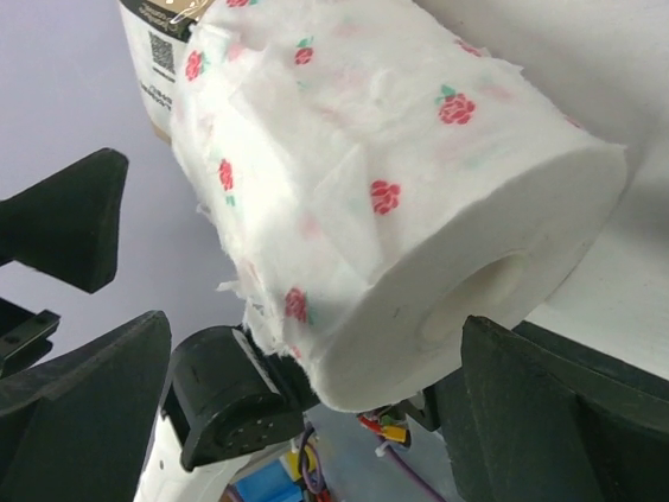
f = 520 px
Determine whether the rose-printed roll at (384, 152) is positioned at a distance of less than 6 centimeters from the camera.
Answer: No.
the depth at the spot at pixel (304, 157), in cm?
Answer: 13.1
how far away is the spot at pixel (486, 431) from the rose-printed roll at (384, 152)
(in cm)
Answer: 7.2
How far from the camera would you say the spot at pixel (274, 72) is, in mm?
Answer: 145
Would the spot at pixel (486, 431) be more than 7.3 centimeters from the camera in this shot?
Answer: Yes.
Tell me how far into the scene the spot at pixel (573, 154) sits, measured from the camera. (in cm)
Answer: 11.5
